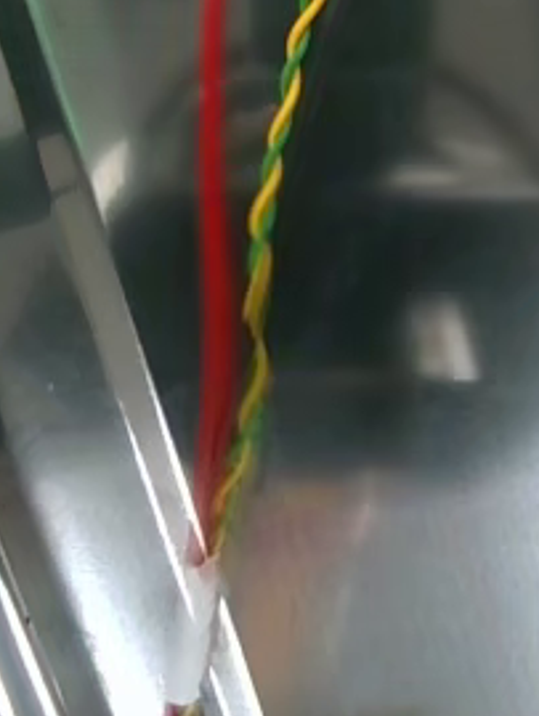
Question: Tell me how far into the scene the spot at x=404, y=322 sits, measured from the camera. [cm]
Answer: 12.7

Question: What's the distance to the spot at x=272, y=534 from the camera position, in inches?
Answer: 5.5

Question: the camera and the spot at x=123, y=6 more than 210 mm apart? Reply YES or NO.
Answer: NO.

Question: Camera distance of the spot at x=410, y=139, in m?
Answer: 0.119

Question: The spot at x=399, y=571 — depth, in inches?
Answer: 5.5

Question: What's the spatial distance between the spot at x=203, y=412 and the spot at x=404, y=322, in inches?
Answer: 1.1

